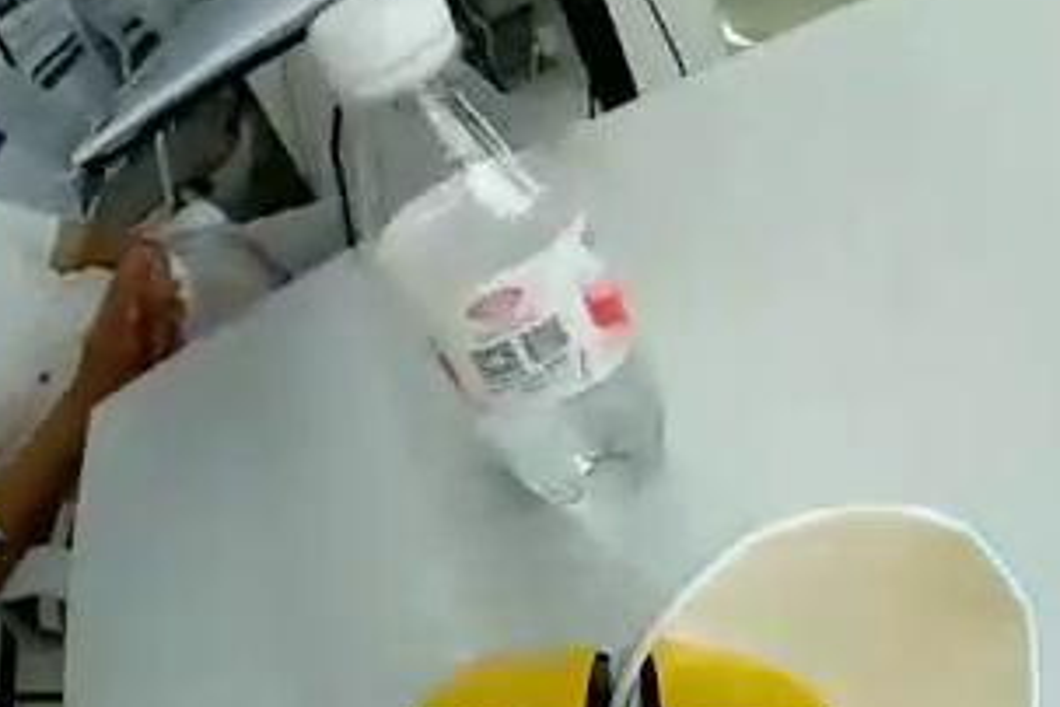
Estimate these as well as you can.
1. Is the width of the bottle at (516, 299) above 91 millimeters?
no
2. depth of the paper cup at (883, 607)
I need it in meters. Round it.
Estimated at 0.11 meters.
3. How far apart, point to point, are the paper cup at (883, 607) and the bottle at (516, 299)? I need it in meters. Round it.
Just about 0.11 meters.
